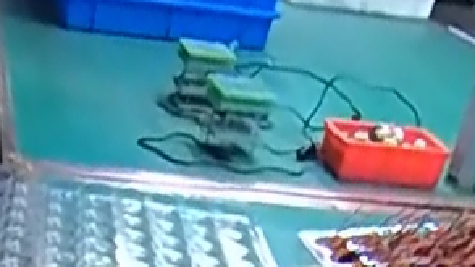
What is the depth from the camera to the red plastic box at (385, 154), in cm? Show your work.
Edges: (318, 147), (448, 161)
Physical size across the view ≈ 17.2 cm
Size in pixels = √((448 − 318)² + (161 − 147)²) = 131 px
Focal length ≈ 930 px
Distance from the camera = focal length × physical size / size in pixels = 930 × 17.2 / 131 = 122.1 cm
